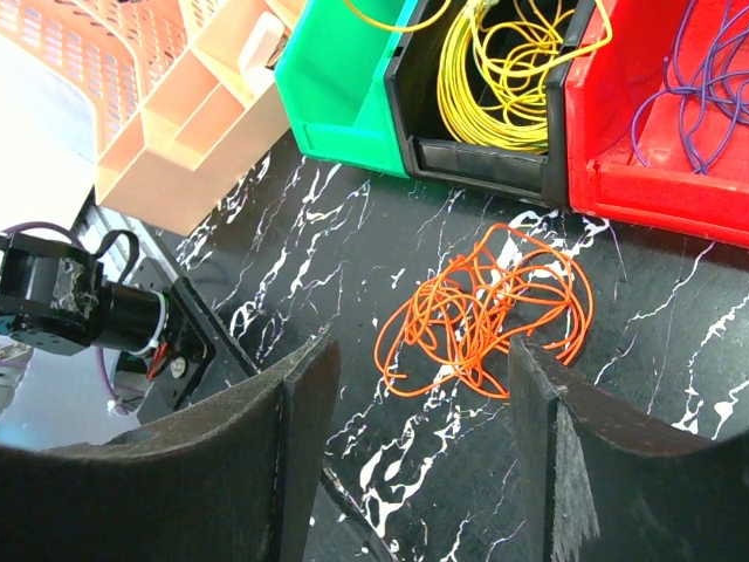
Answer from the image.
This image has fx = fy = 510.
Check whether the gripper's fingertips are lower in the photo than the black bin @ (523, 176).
yes
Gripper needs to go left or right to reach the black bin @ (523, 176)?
right
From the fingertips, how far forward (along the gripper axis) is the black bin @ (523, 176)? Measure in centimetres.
approximately 13.9 centimetres
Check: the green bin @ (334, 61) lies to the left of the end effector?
yes
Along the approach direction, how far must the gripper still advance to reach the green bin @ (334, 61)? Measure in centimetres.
approximately 30.7 centimetres
